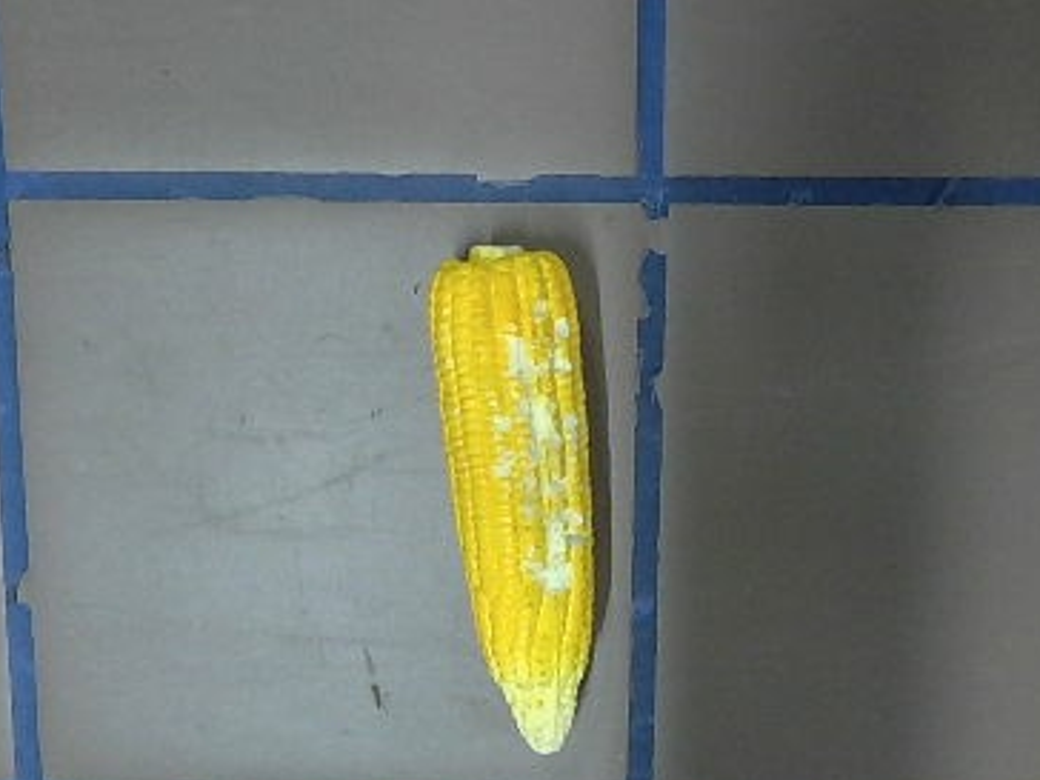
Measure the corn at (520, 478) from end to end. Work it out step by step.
Physical span ~ 18.7 cm
Endpoints: (495, 247), (551, 750)
Apparent span = sqrt((551 - 495)**2 + (750 - 247)**2) = 506 px
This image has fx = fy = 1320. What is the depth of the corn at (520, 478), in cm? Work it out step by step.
Depth = focal length * physical span / apparent span = 1320 * 18.7 / 506 = 48.8 cm
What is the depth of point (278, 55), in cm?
47.0
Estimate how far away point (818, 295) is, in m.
0.479
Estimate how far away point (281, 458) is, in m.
0.498
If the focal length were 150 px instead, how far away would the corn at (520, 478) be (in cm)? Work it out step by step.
Depth = focal length * physical span / apparent span = 150 * 18.7 / 506 = 5.5 cm
